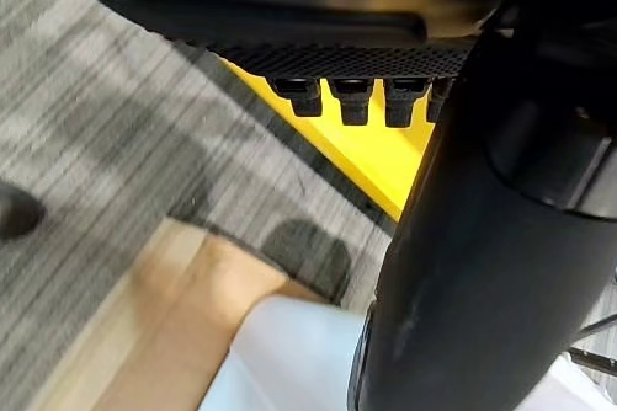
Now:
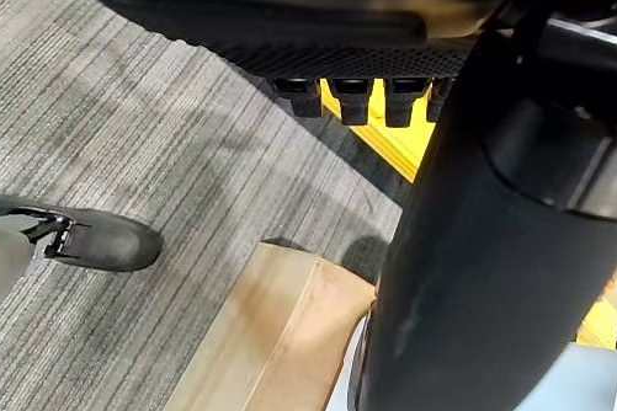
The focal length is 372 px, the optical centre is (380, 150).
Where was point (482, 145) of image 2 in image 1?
on the gripper
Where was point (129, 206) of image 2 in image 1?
[8, 167]
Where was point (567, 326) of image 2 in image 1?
on the gripper
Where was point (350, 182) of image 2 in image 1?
[280, 160]
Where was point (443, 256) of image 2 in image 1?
on the gripper
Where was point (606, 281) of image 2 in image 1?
on the gripper
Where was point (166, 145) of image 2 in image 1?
[58, 103]
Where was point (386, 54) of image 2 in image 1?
on the gripper
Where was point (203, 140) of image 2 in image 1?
[104, 101]
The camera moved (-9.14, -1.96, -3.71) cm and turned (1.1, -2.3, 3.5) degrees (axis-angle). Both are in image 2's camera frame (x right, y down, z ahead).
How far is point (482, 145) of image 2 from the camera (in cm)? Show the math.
Same point in image 1: it moves with the camera, so can't triangulate
Depth by eye ≈ 6.0 cm
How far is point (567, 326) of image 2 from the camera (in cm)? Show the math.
Same point in image 1: it moves with the camera, so can't triangulate
Depth by eye ≈ 7.1 cm
